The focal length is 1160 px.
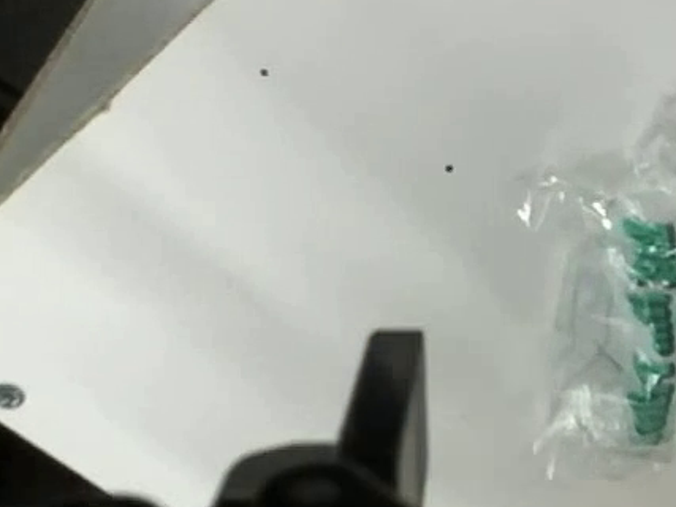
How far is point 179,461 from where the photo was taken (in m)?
0.30

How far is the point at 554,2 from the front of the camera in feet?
0.78

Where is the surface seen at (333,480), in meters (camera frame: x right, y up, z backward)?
(0.000, -0.022, -0.115)

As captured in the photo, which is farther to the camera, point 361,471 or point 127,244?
point 127,244

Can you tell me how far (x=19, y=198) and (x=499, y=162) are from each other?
104 mm

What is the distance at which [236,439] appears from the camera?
29.9cm

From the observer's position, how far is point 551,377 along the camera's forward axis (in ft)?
0.94

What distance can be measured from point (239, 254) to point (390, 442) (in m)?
0.15

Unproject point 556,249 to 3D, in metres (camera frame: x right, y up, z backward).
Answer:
(0.051, 0.001, -0.267)

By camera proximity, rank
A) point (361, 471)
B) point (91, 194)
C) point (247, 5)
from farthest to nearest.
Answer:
point (91, 194)
point (247, 5)
point (361, 471)

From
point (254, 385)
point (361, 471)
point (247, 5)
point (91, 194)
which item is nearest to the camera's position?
point (361, 471)

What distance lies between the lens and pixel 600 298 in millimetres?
260

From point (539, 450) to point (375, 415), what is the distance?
0.17m

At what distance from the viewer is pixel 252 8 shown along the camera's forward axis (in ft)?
0.79

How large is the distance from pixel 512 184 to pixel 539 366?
52 mm

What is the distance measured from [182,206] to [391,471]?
0.15m

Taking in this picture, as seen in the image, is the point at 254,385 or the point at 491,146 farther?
the point at 254,385

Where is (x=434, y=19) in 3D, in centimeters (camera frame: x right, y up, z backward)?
(2.0, 4.8, -24.1)

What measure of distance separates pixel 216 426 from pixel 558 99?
0.12 m

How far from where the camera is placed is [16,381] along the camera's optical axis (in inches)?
11.48

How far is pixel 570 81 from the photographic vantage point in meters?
0.25

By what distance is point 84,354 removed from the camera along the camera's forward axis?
286 millimetres
